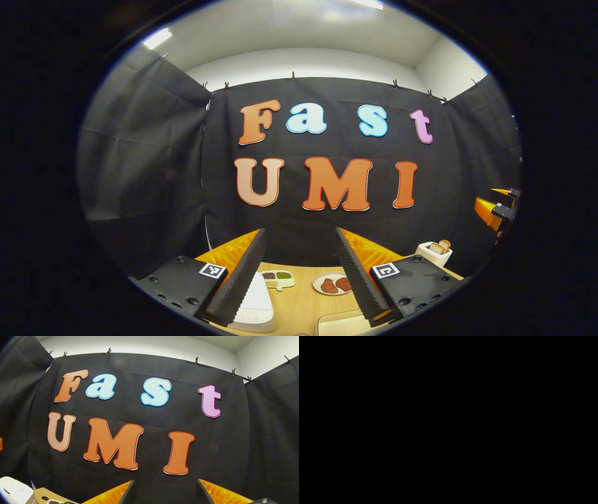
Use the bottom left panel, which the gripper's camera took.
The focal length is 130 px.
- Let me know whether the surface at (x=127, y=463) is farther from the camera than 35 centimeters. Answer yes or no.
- Yes
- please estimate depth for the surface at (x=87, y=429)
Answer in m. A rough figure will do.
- 0.76 meters
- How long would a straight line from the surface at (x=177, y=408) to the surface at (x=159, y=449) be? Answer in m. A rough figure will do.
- 0.33 meters
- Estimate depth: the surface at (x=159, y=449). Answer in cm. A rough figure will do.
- 74 centimeters
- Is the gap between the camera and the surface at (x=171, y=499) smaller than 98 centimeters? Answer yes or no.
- Yes
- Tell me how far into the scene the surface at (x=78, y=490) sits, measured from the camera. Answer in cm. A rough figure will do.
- 66 centimeters
